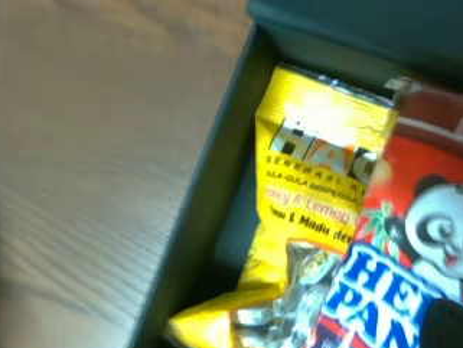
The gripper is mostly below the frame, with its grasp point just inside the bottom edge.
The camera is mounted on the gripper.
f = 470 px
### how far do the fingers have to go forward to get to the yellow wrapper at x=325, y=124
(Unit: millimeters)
about 130 mm

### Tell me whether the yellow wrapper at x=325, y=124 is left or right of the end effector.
right

